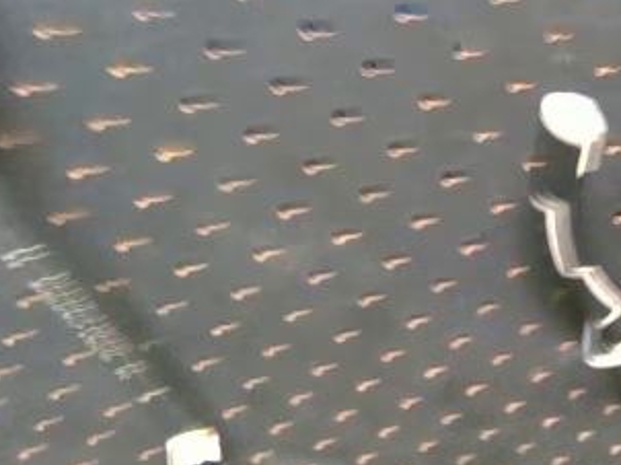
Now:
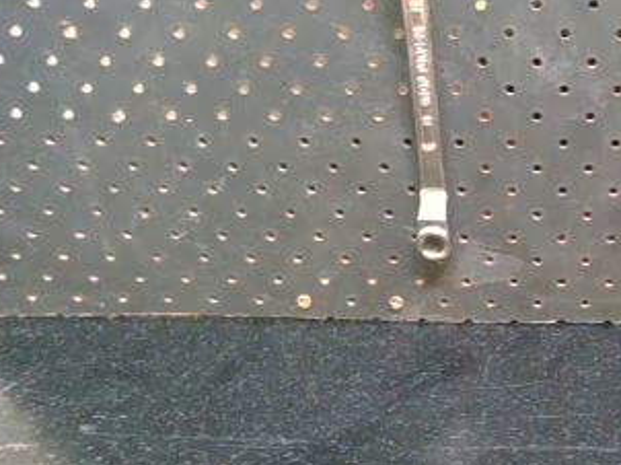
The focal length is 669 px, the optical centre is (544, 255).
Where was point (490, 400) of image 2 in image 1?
out of view
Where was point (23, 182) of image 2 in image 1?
out of view
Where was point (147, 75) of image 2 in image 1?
out of view
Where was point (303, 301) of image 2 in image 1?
out of view
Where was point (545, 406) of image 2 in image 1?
out of view
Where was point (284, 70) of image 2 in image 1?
out of view
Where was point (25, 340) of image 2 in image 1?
out of view
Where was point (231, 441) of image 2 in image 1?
out of view
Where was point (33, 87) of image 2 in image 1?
out of view
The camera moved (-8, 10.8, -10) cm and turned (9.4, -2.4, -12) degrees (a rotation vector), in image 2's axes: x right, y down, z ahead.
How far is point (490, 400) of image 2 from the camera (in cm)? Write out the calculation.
In image 1: out of view, so can't triangulate
Depth by eye: about 32.4 cm
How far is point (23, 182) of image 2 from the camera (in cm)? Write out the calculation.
In image 1: out of view, so can't triangulate
Depth by eye: about 34.7 cm
